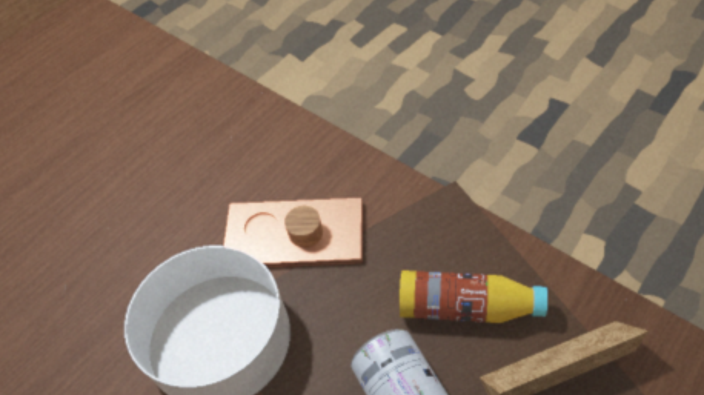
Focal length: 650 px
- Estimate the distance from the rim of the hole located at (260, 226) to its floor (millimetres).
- 5 mm
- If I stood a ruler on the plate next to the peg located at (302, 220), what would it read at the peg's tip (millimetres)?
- 26 mm
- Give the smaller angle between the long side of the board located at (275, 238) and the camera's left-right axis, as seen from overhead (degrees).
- 1°
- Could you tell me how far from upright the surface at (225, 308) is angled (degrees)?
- 90°
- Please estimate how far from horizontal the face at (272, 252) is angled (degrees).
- 0°
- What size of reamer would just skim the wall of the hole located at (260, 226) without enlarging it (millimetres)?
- 40 mm
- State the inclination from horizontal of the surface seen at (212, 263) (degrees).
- 90°
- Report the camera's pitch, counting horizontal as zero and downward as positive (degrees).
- 54°
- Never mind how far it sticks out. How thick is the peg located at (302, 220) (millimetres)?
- 41 mm
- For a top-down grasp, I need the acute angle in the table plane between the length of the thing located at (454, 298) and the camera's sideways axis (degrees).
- 7°
